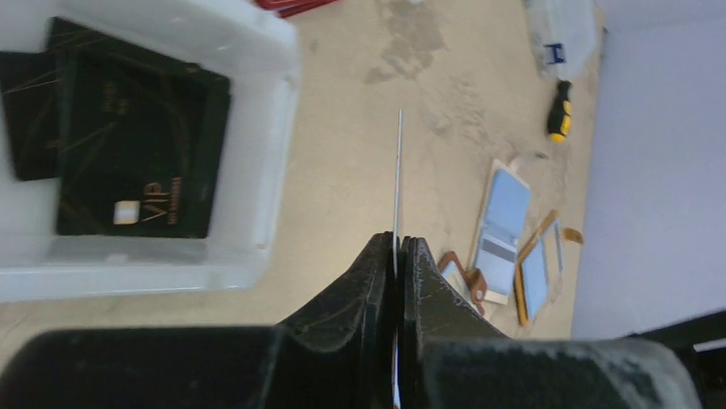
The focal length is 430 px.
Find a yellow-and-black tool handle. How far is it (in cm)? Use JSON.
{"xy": [559, 111], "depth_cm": 62.0}
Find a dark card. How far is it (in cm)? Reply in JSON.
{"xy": [24, 69], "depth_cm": 17.9}
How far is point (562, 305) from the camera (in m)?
0.723
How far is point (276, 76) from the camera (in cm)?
23.1
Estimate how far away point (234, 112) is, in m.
0.242
